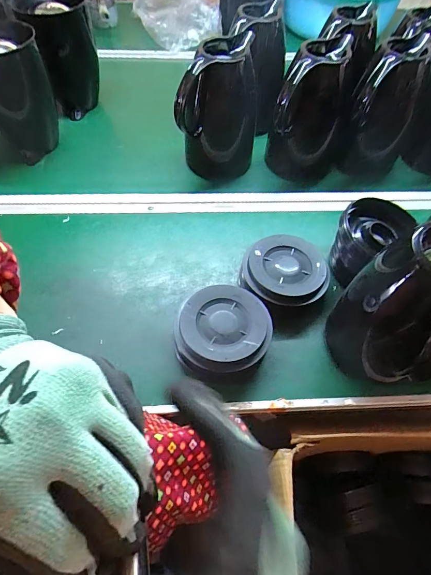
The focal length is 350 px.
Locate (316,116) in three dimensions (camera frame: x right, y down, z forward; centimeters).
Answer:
(17.6, -29.6, 60.5)

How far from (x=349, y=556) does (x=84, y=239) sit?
2.097 feet

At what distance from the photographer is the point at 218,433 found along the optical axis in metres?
0.189

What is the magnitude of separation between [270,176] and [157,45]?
22.18 inches

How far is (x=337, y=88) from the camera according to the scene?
1.879 feet

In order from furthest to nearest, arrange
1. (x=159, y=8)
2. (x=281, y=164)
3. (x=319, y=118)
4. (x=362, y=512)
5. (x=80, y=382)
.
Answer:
(x=159, y=8)
(x=281, y=164)
(x=319, y=118)
(x=362, y=512)
(x=80, y=382)

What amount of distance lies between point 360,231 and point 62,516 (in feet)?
1.617

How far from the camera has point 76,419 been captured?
0.148 meters

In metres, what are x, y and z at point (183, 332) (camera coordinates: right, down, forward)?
(-0.039, 0.055, 0.432)

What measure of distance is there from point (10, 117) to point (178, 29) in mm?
653

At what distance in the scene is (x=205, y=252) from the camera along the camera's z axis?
56.2 cm

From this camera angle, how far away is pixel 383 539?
0.512 metres

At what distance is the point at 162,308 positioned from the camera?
0.502 m

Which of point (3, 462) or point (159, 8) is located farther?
point (159, 8)

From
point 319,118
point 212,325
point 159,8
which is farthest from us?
point 159,8

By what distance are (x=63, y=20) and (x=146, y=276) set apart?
47.9cm

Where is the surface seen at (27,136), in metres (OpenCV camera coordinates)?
(-0.341, -0.273, 0.636)

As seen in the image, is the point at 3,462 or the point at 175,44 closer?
the point at 3,462

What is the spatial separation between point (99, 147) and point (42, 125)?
0.108 m

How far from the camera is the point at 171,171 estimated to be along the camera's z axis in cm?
66.7

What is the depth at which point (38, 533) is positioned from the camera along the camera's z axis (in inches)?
5.20

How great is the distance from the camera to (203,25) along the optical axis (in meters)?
0.919

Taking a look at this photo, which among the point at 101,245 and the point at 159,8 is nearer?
the point at 101,245
